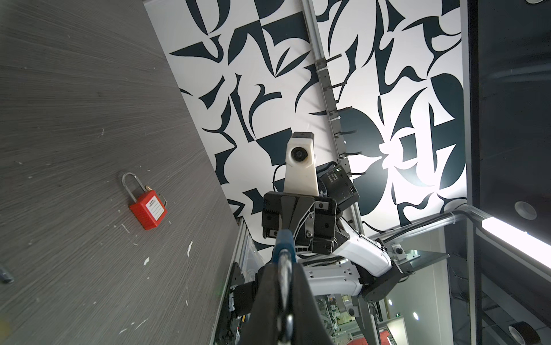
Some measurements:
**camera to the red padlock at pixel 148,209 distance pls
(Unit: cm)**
29.7 centimeters

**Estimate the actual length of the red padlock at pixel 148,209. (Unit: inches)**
3.6 inches

